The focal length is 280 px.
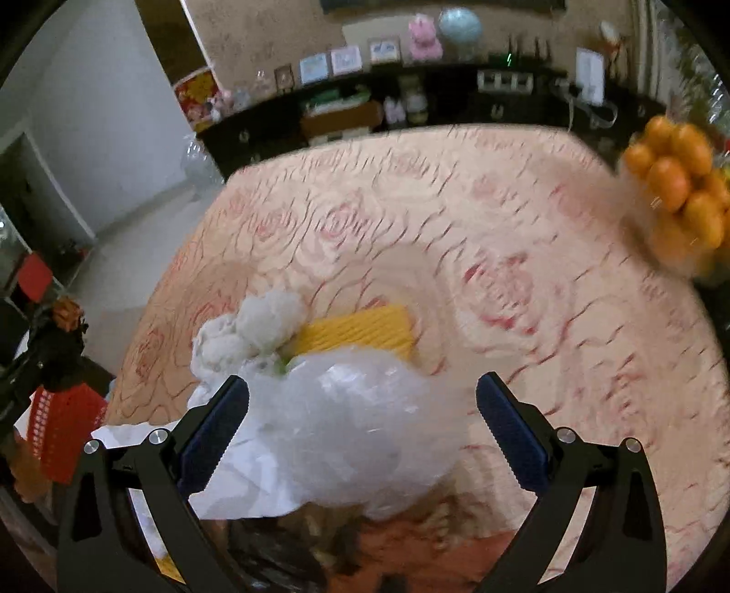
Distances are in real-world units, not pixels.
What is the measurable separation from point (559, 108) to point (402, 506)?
1.33 meters

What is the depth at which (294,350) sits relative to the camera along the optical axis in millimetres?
183

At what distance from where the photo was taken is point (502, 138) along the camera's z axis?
1.130 ft

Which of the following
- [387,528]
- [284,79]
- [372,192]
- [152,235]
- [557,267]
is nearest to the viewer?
[387,528]

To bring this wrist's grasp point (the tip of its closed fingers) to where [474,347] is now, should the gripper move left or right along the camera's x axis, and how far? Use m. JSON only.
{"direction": "right", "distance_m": 0.072}

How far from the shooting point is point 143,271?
4.111 feet

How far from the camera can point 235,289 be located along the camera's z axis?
26.5cm

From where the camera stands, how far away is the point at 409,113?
1114 millimetres

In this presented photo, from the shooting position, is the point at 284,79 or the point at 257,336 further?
the point at 284,79

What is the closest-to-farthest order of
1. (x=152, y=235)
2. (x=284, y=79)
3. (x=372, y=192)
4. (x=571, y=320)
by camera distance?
(x=571, y=320) < (x=372, y=192) < (x=284, y=79) < (x=152, y=235)

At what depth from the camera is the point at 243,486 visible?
0.367 feet

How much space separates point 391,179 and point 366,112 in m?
0.97

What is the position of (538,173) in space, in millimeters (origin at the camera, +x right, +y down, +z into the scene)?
(218, -157, 273)

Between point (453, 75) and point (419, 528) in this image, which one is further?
point (453, 75)

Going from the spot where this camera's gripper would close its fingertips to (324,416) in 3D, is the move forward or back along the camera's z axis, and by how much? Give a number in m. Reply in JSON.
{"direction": "back", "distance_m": 0.019}

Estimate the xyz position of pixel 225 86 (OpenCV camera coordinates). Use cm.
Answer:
(-82.6, -128.7, 117.1)

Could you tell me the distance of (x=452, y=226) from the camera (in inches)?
9.69

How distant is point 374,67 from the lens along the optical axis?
840 millimetres

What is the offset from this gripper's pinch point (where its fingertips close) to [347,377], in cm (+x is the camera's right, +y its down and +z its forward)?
(-0.7, -0.4, -1.4)

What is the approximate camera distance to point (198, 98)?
1.20 meters

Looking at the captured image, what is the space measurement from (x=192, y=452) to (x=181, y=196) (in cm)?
233.3

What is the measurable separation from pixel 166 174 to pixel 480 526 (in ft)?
8.45

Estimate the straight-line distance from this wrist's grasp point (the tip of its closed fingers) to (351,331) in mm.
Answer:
54

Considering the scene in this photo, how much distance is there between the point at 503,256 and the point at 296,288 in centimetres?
18.1

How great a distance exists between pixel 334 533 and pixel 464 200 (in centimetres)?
30.6

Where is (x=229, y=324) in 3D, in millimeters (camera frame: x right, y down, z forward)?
(-91, 16, 178)

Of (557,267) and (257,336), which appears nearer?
(257,336)
